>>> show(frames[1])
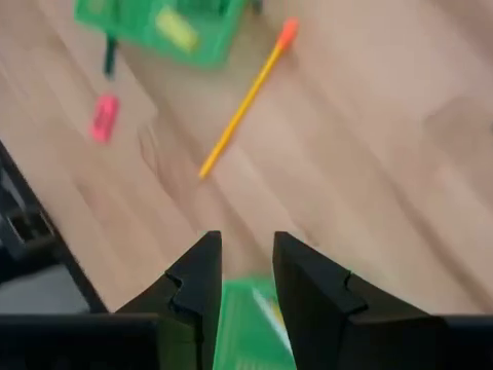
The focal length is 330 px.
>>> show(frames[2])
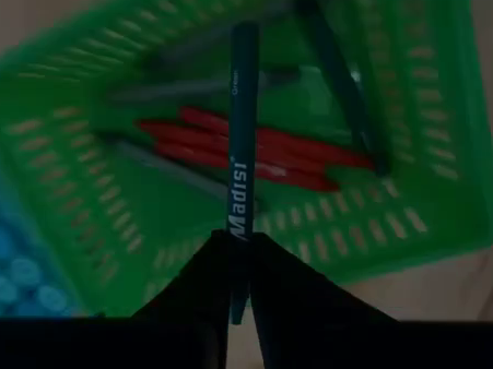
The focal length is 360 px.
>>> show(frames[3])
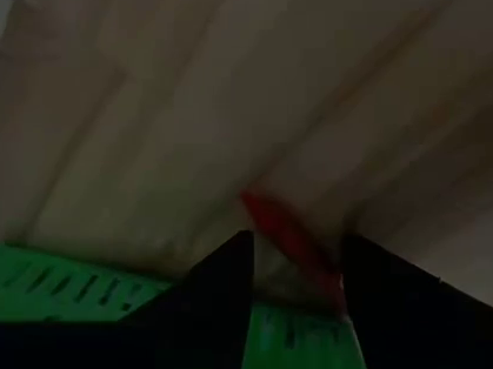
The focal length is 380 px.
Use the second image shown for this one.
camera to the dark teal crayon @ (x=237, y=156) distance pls 0.093 metres
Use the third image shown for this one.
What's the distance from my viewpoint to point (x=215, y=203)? 0.103 metres
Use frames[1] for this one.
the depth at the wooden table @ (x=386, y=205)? 0.310 metres
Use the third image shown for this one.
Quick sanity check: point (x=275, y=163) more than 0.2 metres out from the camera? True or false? false
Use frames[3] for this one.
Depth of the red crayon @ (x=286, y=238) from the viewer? 0.101 metres
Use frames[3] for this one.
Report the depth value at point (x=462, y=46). 0.070 metres
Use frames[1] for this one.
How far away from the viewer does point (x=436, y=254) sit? 0.305 metres
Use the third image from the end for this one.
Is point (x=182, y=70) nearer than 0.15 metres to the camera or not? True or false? false
